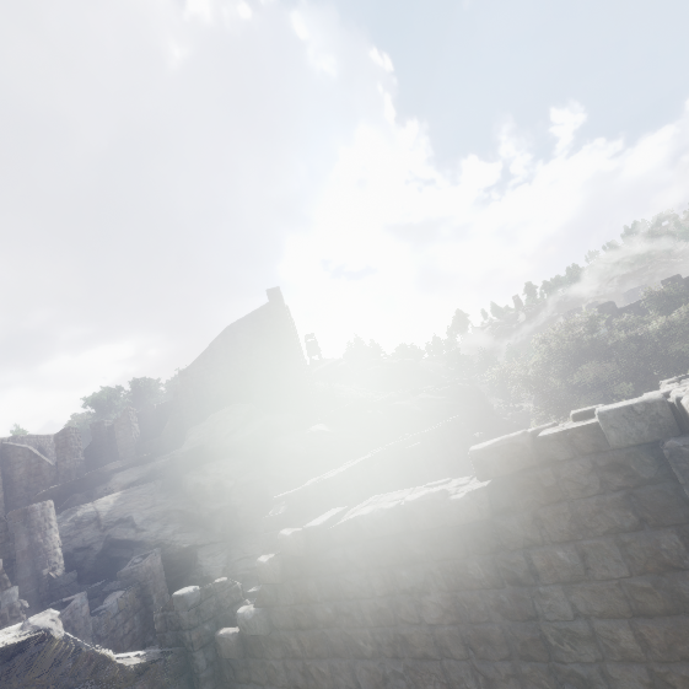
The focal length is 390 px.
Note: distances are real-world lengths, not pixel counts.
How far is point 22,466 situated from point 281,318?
23.5 meters

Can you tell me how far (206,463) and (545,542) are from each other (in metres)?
25.0

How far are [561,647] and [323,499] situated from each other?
819 cm

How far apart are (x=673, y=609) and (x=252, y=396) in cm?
3245

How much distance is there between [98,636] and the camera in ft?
51.8

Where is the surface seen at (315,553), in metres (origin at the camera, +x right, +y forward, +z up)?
(-0.45, 6.31, -3.30)

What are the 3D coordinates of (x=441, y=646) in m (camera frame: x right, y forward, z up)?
(1.31, 5.32, -4.04)

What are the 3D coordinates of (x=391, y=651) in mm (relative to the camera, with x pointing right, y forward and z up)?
(683, 5744, -4413)

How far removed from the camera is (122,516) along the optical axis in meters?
23.7

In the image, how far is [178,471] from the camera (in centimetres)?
2631

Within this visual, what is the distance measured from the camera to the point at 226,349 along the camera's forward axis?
1387 inches

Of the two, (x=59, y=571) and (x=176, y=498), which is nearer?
(x=59, y=571)

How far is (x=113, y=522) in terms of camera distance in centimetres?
2348

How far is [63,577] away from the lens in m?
19.4

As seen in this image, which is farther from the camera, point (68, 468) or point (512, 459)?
point (68, 468)

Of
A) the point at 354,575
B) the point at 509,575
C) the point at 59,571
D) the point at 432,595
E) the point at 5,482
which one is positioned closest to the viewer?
the point at 509,575

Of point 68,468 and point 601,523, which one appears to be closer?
point 601,523

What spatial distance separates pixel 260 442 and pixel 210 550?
6.96m

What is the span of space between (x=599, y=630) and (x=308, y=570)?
4108 mm

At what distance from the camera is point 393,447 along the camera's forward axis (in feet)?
52.6

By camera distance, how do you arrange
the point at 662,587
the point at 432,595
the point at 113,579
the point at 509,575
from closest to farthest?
the point at 662,587 → the point at 509,575 → the point at 432,595 → the point at 113,579

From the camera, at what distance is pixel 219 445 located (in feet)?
90.2

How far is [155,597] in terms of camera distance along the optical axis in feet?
61.7
